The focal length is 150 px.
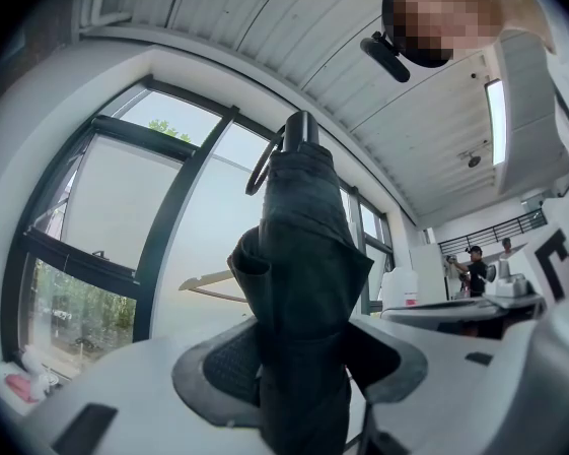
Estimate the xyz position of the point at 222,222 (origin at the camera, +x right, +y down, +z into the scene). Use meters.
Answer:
(-0.379, -0.030, 0.915)

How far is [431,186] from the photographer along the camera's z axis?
5.998 ft

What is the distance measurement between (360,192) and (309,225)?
2.22 m

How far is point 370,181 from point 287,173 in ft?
6.76

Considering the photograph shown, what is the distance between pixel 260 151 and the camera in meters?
1.31

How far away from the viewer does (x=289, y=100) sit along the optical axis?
1.18 m

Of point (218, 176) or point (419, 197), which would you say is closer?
point (218, 176)

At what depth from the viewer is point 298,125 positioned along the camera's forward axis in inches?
5.06

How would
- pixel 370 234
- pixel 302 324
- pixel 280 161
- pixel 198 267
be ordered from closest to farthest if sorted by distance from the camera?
pixel 302 324, pixel 280 161, pixel 198 267, pixel 370 234

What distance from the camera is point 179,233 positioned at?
2.501 feet

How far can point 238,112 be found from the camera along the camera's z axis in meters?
1.23

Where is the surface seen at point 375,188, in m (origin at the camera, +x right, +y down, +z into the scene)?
(1.226, -0.551, 1.836)

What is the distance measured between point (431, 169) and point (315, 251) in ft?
8.89

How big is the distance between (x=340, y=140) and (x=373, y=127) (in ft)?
1.47

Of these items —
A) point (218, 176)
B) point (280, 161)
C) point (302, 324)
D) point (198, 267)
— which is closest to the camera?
point (302, 324)

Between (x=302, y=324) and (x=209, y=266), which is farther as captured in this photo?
(x=209, y=266)

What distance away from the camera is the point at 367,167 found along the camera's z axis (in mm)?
1679

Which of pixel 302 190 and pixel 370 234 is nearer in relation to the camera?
pixel 302 190

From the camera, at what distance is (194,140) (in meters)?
0.98

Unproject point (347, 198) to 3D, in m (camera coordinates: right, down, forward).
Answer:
(0.818, -0.390, 1.887)

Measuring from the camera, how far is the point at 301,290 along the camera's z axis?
0.08 meters

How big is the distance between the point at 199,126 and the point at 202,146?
35.2cm

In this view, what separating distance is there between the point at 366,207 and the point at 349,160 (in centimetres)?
89.8
